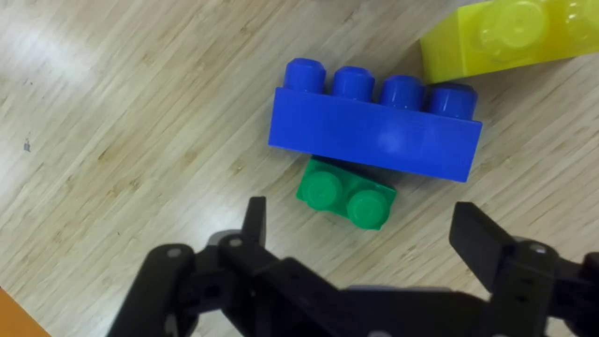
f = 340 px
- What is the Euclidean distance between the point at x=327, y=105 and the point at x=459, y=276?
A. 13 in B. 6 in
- B
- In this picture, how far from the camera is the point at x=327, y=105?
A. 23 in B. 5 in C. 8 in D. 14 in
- C
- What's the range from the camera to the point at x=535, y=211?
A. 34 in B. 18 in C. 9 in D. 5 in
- C
